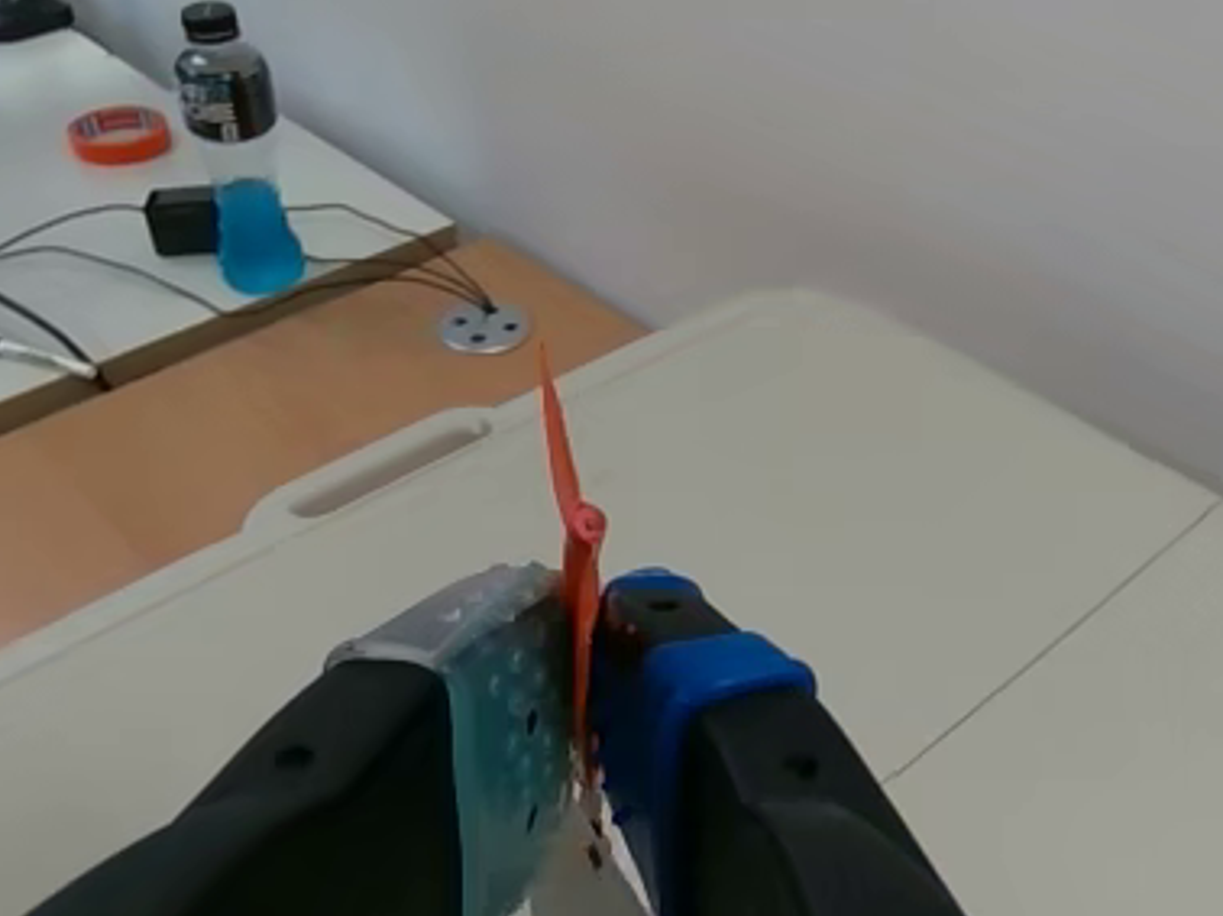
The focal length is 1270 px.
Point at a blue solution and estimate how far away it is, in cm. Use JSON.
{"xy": [260, 257], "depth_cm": 106.6}
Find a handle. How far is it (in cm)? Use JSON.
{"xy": [441, 435], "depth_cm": 60.7}
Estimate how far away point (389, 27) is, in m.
1.130
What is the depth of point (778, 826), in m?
0.083
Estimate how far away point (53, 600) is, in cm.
81.8
